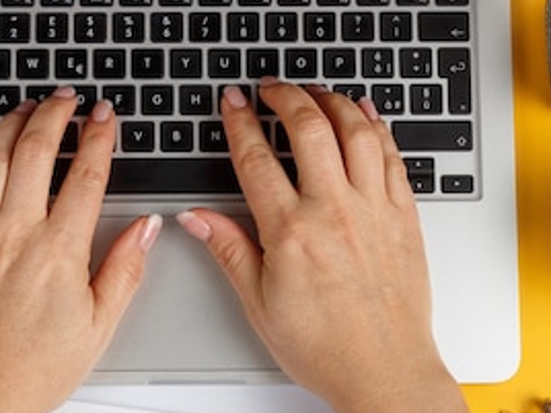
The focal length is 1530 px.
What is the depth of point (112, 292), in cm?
71.7
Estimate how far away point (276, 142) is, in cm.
73.6
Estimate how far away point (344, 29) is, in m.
0.74
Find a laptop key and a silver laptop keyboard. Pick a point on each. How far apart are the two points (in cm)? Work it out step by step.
Laptop key: pixel (165, 175), depth ~ 73.3 cm
Silver laptop keyboard: pixel (194, 68), depth ~ 73.6 cm
Gap in the image plane ~ 5.4 cm
Depth gap = 73.6 - 73.3 = 0.3 cm
Straight-line distance = sqrt(gap in the image plane**2 + depth gap**2) = sqrt(5.4**2 + 0.3**2) = 5.4 cm
